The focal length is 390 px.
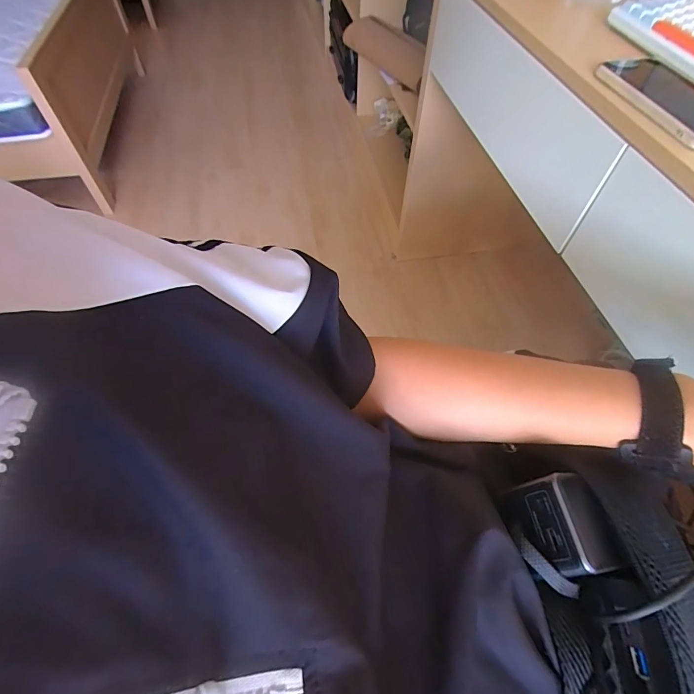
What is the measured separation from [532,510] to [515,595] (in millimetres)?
47

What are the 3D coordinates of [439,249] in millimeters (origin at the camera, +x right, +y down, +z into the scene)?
(323, -345, 1308)

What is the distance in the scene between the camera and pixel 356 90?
62.95 inches

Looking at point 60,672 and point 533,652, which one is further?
point 533,652

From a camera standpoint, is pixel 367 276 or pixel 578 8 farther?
pixel 367 276

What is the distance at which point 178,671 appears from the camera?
13.3 centimetres

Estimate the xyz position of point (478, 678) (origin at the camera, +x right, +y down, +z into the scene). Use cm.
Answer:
(6.6, 16.5, 20.2)

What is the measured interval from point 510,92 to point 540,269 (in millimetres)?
562

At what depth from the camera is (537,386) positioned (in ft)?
0.837

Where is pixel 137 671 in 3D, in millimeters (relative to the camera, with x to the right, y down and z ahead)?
(-63, 97, 126)

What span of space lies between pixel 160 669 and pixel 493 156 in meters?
1.174

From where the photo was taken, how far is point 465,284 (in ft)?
4.306

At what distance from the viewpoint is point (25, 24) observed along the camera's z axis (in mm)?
1570

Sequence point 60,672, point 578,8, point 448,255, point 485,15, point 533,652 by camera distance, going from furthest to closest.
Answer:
point 448,255
point 485,15
point 578,8
point 533,652
point 60,672

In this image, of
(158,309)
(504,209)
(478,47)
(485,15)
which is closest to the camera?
(158,309)

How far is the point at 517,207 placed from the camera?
3.797 feet

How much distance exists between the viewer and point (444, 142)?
1.018 metres

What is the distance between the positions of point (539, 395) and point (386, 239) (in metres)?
1.156

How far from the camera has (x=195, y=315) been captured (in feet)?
0.636

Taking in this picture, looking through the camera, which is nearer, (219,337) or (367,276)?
(219,337)

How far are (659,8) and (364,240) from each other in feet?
3.243

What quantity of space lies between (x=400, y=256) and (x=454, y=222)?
0.692 feet

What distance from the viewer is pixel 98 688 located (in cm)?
11.9
